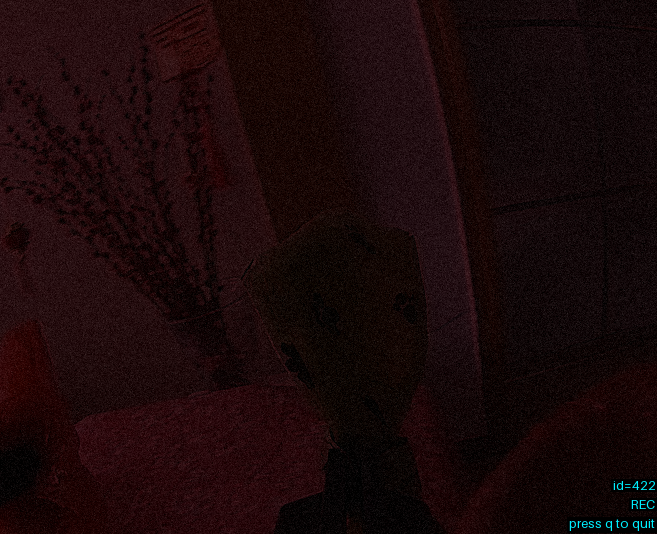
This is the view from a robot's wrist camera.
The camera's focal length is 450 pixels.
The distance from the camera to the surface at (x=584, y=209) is 1185 mm.
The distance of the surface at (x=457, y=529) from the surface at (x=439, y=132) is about 743 mm.
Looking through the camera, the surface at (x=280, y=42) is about 742 mm away.
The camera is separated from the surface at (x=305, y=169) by 820 mm.
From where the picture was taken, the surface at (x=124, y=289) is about 901 mm away.
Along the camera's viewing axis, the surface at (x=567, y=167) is 1146 mm out.
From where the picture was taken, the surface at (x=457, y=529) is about 210 mm away.
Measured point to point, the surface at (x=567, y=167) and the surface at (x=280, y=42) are 864 mm apart.
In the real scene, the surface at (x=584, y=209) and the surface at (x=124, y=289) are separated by 1238 mm, point to point.
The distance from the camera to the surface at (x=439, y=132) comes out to 820 mm.
